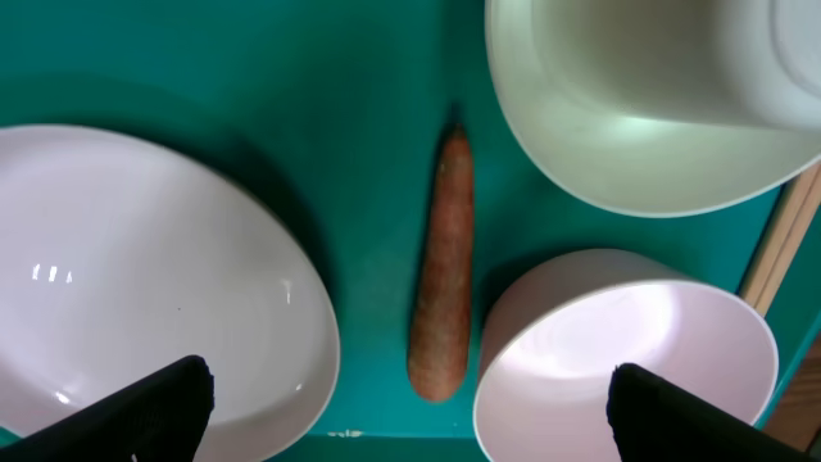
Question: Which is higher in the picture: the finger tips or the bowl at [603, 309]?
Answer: The bowl at [603, 309] is higher in the picture.

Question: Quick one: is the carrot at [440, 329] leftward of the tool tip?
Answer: No.

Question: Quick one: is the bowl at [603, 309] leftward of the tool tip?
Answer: No.

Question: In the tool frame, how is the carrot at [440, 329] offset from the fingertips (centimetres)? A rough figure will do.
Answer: Right: 1 centimetre / down: 4 centimetres / forward: 7 centimetres.

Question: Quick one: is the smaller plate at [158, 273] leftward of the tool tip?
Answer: Yes.

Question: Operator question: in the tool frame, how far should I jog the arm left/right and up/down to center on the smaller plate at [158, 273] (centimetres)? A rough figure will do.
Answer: Left: 11 centimetres / down: 3 centimetres.

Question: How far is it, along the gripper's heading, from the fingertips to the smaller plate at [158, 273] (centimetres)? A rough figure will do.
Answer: 9 centimetres.

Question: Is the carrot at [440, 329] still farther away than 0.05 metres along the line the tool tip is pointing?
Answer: Yes.

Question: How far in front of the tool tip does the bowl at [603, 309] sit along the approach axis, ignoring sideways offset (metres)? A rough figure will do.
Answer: 0.09 metres.

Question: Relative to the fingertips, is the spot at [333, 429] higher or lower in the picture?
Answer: In the picture, the spot at [333, 429] appears lower than the fingertips.

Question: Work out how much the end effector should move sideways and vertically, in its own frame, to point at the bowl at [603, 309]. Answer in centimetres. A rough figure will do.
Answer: To line the gripper up with the bowl at [603, 309] in its own frame, it should move 9 centimetres to the right and 5 centimetres down.

